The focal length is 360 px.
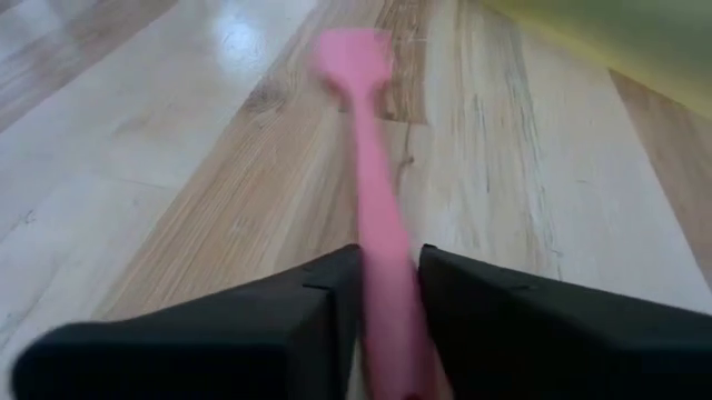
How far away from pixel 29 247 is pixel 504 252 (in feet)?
0.528

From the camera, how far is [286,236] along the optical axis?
12.6 cm

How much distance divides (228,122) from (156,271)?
0.074 m

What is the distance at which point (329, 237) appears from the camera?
125 mm

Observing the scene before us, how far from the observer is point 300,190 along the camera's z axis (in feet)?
0.454

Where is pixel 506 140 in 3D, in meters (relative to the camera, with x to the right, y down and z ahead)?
(0.067, -0.027, 0.159)

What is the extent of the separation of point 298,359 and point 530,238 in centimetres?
11.3

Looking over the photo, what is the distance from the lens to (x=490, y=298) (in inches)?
2.56

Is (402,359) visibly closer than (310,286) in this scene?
No

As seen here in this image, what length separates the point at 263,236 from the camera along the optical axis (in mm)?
125

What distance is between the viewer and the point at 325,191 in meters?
0.138

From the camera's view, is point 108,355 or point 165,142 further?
point 165,142

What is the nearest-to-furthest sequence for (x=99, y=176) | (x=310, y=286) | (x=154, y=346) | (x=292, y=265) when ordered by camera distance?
(x=154, y=346), (x=310, y=286), (x=292, y=265), (x=99, y=176)

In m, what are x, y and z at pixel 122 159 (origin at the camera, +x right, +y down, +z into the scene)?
(-0.095, -0.017, 0.145)

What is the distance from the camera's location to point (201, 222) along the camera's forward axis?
5.04 inches

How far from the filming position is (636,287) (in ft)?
0.384

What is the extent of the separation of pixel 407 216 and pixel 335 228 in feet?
0.089

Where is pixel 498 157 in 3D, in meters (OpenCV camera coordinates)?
(0.061, -0.019, 0.153)

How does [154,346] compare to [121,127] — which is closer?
[154,346]

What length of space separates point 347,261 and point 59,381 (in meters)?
0.056

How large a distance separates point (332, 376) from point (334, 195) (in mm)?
84

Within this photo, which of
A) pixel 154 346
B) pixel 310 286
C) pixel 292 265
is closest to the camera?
pixel 154 346

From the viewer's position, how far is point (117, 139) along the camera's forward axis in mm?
152
